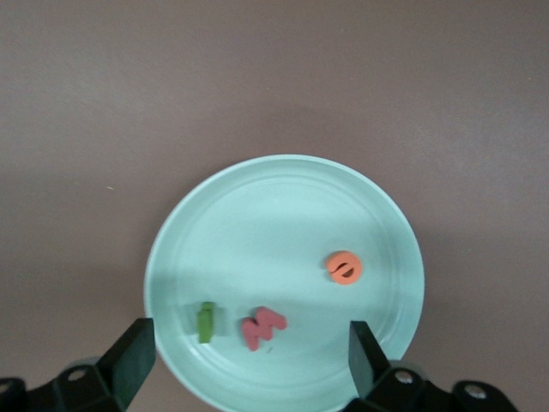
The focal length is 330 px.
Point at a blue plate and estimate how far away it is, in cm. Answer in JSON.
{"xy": [244, 245], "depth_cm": 24.9}
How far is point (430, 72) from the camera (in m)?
0.247
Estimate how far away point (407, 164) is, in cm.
25.5
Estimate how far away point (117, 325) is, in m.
0.257
